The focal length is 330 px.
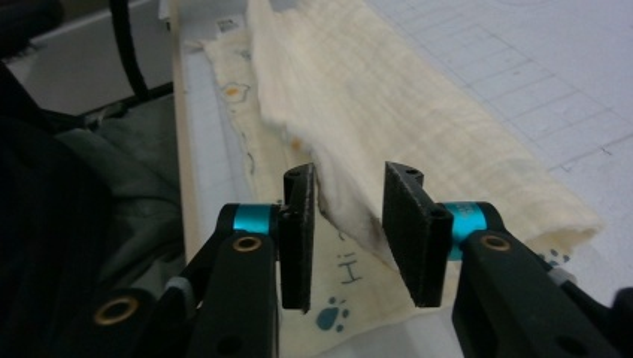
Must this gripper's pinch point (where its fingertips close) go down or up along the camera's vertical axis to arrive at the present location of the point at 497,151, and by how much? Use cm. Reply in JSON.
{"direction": "up", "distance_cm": 2.1}

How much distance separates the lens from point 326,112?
221 millimetres

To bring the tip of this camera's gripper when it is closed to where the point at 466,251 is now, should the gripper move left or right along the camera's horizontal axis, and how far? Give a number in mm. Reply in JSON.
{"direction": "right", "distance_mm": 22}

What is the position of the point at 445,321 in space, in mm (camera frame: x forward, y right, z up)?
(132, 53, -58)

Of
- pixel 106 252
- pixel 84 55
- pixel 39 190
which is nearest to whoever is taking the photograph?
pixel 39 190

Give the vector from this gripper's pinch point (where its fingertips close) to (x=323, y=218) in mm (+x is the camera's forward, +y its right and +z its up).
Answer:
(61, -5, -15)

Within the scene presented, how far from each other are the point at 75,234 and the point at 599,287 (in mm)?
347

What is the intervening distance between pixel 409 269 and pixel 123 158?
14.40 inches

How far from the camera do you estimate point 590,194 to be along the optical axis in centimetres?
15.1

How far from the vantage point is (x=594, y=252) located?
13.6cm

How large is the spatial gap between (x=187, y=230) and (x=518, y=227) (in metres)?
0.169

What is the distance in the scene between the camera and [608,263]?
0.433 feet

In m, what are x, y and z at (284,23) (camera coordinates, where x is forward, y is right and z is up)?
(0.306, -0.030, 0.148)

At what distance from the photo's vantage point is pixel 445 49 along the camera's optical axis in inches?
9.54

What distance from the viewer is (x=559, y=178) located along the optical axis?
0.523ft

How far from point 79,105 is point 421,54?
1727 millimetres

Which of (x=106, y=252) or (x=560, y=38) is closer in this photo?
(x=560, y=38)

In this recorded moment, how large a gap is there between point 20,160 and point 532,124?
380 millimetres

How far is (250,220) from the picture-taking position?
7.8cm

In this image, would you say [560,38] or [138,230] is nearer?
[560,38]

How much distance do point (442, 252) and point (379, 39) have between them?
229 mm

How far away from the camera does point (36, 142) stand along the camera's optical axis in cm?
28.9

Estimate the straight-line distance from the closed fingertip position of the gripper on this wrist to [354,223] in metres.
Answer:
0.043

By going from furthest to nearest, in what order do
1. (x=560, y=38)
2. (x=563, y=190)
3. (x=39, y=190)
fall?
(x=39, y=190) → (x=560, y=38) → (x=563, y=190)

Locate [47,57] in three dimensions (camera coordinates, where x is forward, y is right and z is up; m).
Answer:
(1.936, -1.616, 0.729)

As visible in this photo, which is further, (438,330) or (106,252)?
(106,252)

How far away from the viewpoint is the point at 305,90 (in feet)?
0.775
